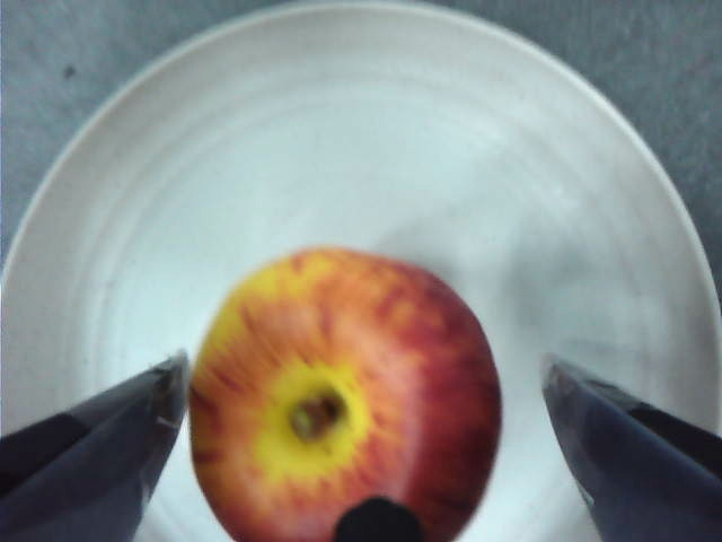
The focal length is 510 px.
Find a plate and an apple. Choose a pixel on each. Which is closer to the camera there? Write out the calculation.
Plate: at (395, 147), depth ≈ 17.0 cm
Apple: at (344, 391), depth ≈ 9.6 cm
Comparison: 9.6 < 17.0
Answer: apple
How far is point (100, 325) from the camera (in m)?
0.17
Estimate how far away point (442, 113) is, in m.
0.16
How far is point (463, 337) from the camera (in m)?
0.10
